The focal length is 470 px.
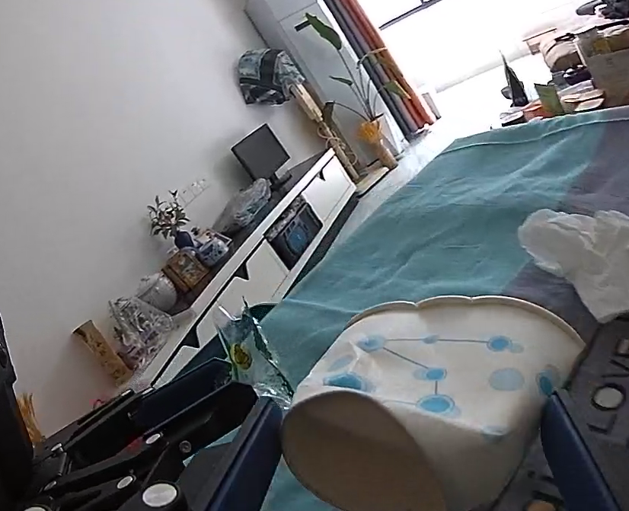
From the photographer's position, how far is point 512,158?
1.245 feet

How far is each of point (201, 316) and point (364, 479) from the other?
1837 mm

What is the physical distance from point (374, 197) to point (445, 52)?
252.6 centimetres

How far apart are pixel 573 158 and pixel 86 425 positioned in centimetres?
37.3

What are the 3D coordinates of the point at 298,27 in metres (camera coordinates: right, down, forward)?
(-0.182, -1.700, 3.217)

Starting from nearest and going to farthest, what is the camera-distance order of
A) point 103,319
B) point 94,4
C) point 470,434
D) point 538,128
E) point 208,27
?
point 470,434
point 538,128
point 103,319
point 94,4
point 208,27

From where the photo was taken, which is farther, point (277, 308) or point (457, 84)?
point (457, 84)

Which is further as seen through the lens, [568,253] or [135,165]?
[135,165]

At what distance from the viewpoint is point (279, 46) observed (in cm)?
331.6

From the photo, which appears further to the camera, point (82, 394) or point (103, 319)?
point (103, 319)

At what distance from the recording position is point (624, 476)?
65mm

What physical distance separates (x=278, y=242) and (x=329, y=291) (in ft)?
6.529

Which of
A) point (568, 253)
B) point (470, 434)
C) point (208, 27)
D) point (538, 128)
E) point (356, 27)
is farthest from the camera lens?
point (356, 27)

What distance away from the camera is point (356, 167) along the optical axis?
3356mm

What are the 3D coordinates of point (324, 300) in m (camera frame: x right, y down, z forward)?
(0.008, 0.035, 0.363)

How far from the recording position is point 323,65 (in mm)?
3276

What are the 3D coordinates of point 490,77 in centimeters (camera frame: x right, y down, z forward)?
(161.6, -175.4, 405.8)

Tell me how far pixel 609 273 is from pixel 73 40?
8.810ft

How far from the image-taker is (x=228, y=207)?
261.0cm

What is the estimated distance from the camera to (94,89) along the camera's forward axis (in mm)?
2155

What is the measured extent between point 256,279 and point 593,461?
6.982ft

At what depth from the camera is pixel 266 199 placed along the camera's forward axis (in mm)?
2657

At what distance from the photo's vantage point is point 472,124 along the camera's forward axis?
3.186m
